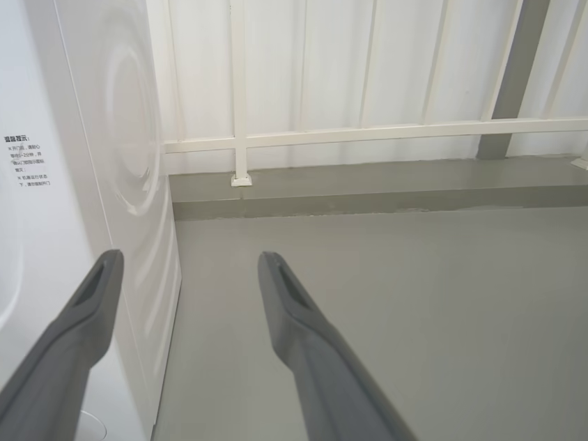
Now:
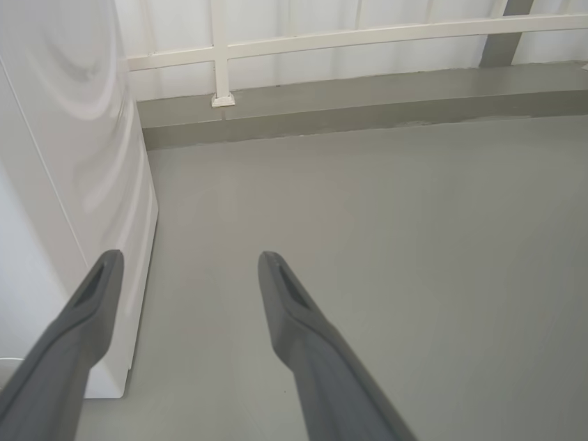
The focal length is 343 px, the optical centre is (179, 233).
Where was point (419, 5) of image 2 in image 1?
[415, 109]
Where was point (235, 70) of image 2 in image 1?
[252, 155]
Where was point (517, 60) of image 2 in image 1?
[511, 153]
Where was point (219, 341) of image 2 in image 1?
[233, 402]
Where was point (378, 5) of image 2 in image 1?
[379, 108]
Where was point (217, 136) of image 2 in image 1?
[235, 211]
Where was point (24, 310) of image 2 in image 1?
hidden
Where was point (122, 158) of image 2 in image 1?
[159, 239]
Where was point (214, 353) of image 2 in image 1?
[229, 413]
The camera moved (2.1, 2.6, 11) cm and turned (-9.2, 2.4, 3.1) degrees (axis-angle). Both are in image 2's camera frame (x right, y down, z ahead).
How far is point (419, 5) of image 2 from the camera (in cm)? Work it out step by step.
In image 1: (415, 109)
Lens distortion: too large to triangulate
Estimated depth: about 90.7 cm
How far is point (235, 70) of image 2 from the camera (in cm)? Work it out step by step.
In image 1: (252, 155)
Lens distortion: small
Corrected for the turn = (252, 155) rotated by (9.2, -2.4, -3.1) degrees = (234, 92)
Disparity in y = 92 - 70 = 22 px
Pixels from centre = 92 - 233 = -141 px
Depth = (focal length * move down - pixels from centre * move ahead) / disparity = (343 * 2.6 - (-141) * 11) / 22 = (891.8 - (-1551)) / 22 = 2442.8 / 22 = 111.0 cm
